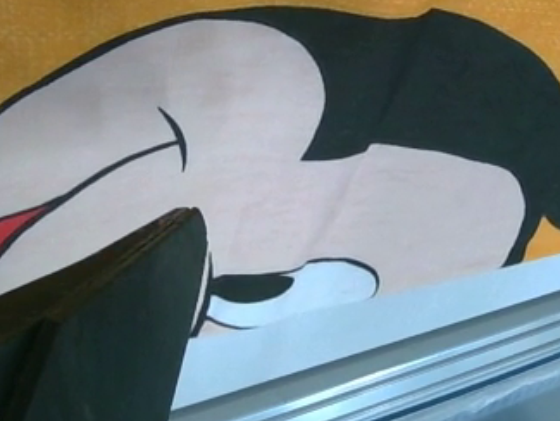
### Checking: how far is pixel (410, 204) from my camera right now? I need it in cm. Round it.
approximately 24 centimetres

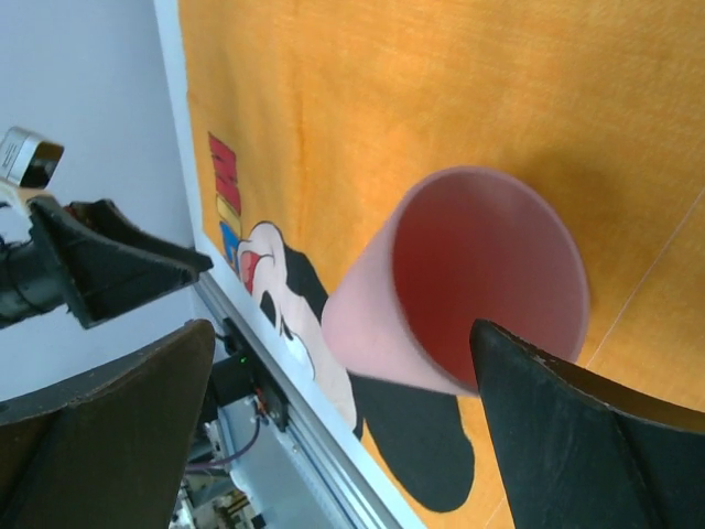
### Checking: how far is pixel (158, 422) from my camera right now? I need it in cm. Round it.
approximately 11 centimetres

